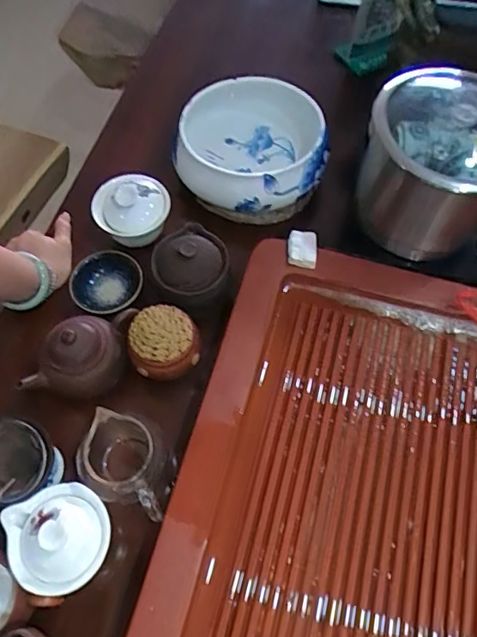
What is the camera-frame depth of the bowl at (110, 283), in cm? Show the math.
Opposite edges: (68, 283), (143, 283)
Real size parallel to the image plane: about 8.9 cm
Size in the image = 143 - 68 = 75 px
Focal length: about 500 px
Distance = focal length * real size / size in the image = 500 * 8.9 / 75 = 59.3 cm
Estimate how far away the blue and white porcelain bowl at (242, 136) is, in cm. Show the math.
Opposite edges: (175, 145), (327, 144)
Real size parallel to the image plane: about 20.0 cm
Size in the image = sqrt((327 - 175)^2 + (145 - 144)^2) = 152 px
Distance = focal length * real size / size in the image = 500 * 20.0 / 152 = 65.8 cm
